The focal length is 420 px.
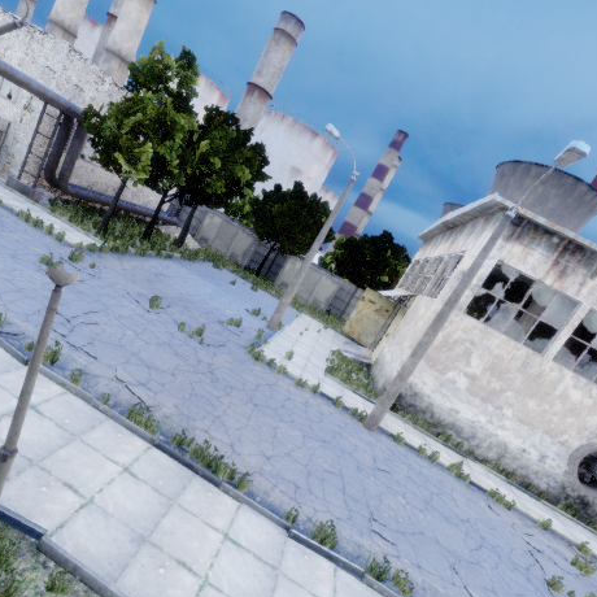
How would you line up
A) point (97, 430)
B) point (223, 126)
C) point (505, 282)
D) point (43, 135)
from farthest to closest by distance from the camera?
1. point (505, 282)
2. point (223, 126)
3. point (43, 135)
4. point (97, 430)

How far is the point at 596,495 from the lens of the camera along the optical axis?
18.2 m

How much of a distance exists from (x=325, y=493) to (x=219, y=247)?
32925 mm

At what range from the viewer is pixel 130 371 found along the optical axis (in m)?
9.70

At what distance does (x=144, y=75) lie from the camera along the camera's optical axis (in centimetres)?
2044

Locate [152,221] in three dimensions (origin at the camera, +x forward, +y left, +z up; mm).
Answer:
(25845, 9341, 4821)

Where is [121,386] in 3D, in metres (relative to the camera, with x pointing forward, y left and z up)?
(8.87, 4.03, -1.99)

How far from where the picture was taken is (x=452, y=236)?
84.9 ft

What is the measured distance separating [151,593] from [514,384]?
18.1 m

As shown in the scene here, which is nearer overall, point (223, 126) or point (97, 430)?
point (97, 430)

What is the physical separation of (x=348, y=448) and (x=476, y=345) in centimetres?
930

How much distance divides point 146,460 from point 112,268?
40.2ft

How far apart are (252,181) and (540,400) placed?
2316 centimetres

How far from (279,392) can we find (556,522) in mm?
12494

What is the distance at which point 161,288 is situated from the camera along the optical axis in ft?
60.1

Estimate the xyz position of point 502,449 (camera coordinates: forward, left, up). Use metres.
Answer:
(19.21, -9.00, -6.84)

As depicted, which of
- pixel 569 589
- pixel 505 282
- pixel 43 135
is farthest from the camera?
pixel 505 282

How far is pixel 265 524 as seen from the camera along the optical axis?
7098mm

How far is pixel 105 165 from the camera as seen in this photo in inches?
826

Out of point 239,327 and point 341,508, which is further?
point 239,327

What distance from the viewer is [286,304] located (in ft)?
72.0

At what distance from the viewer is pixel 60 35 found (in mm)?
41440

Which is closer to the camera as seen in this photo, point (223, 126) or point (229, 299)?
point (229, 299)
